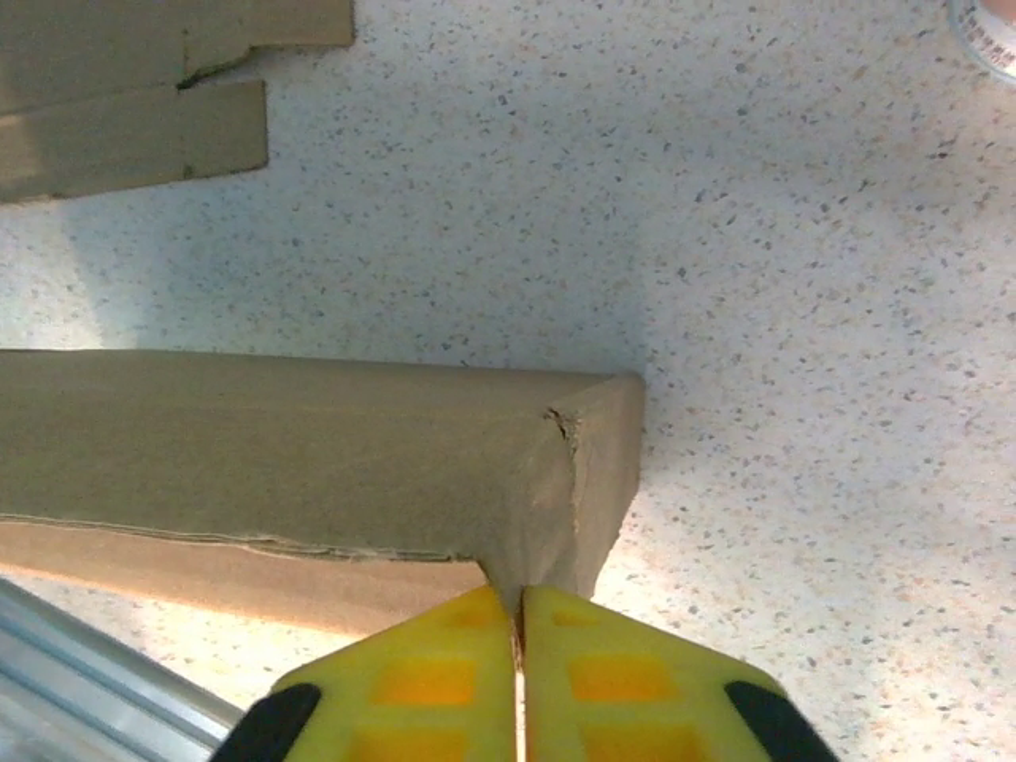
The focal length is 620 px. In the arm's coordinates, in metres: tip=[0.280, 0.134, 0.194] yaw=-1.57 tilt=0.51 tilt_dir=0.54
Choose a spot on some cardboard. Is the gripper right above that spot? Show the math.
Cardboard: pixel (97, 75)
Going straight down, the gripper lands at: (632, 460)
Gap right in the image ≈ -0.288 m
Gap up in the image ≈ 0.202 m
Image right, in the arm's axes = (cos(yaw), sin(yaw)) = (cos(-1.57), sin(-1.57)) = (0.001, -1.000)
Image up, in the arm's axes = (-sin(yaw), cos(yaw)) = (1.000, 0.001)
Move = gap right · image right + gap up · image up = -0.288 · (0.001, -1.000) + 0.202 · (1.000, 0.001) = (0.202, 0.288) m
Goal = tip + move = (0.280, 0.134) + (0.202, 0.288) = (0.482, 0.422) m
Length of the move = √(0.202² + 0.288²) = 0.352 m
Lined up (within 0.02 m)? 0.352 ≥ 0.02, so no
